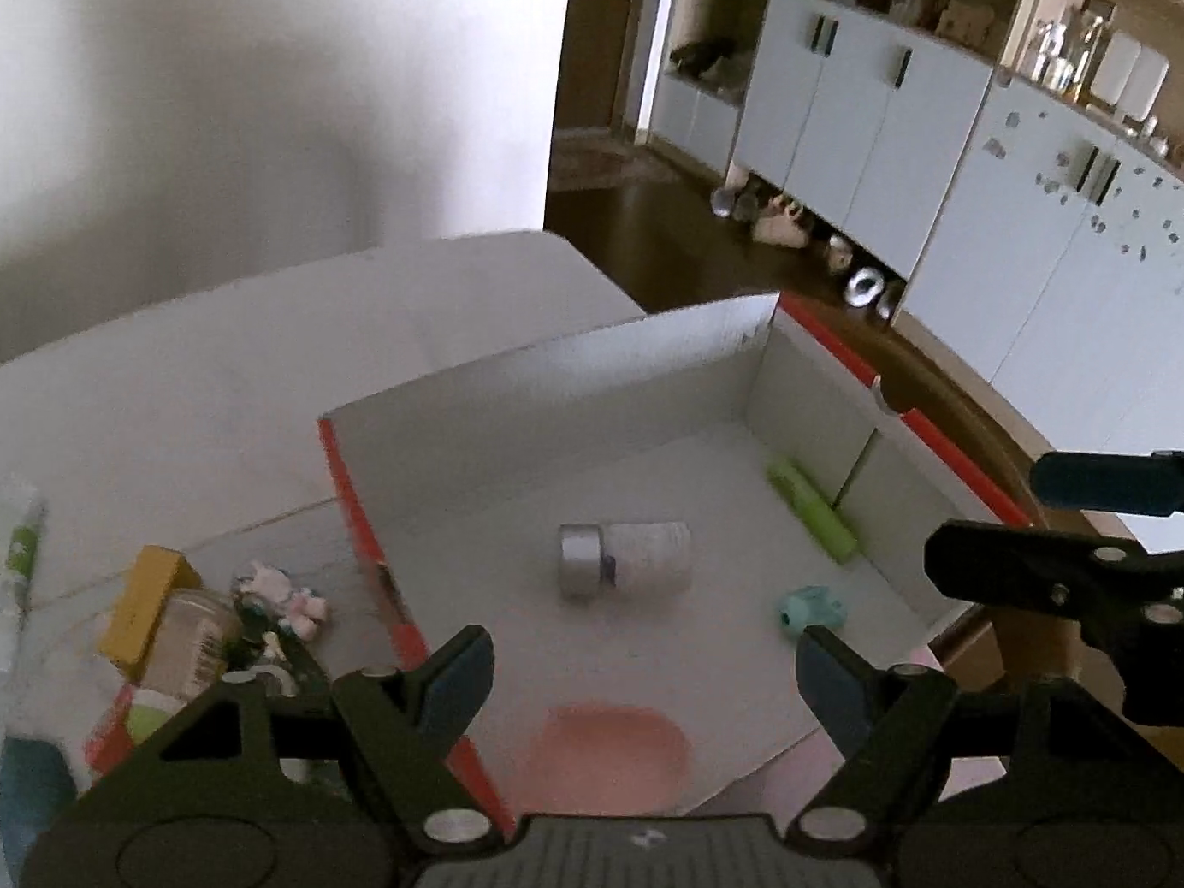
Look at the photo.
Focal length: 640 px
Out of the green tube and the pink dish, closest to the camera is the pink dish.
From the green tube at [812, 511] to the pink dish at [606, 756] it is 7.5 in.
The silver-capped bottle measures 1.5 in across.
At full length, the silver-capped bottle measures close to 2.6 in.
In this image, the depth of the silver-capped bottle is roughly 11.9 in.
